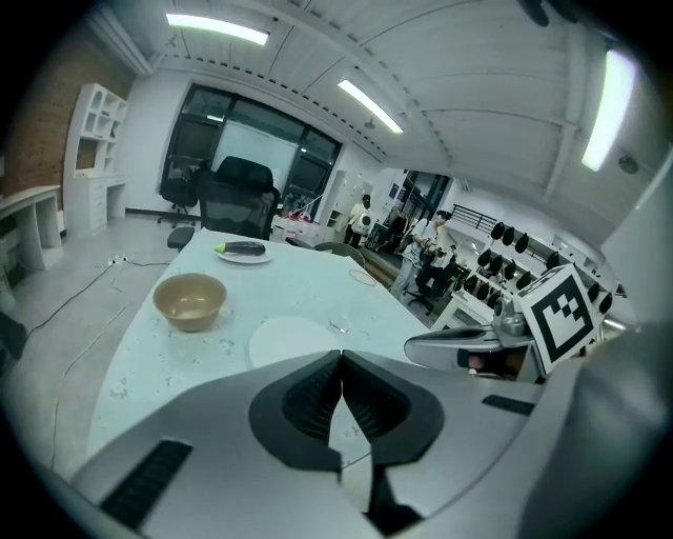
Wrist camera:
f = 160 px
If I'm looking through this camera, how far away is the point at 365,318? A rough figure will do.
41 centimeters from the camera.
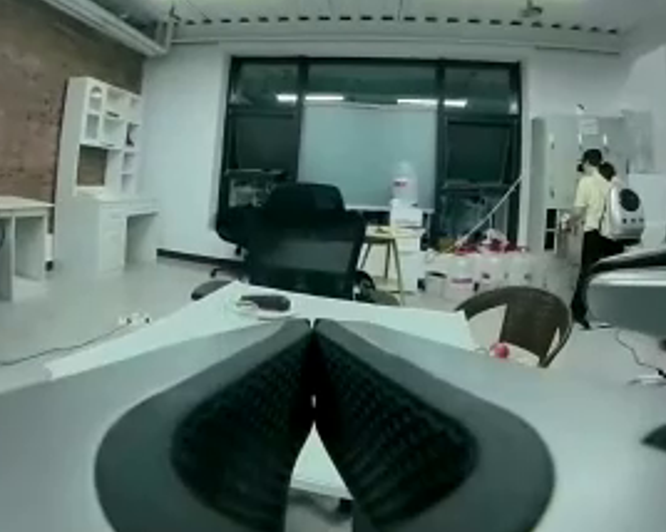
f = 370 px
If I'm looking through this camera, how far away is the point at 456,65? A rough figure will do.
381 centimeters from the camera.
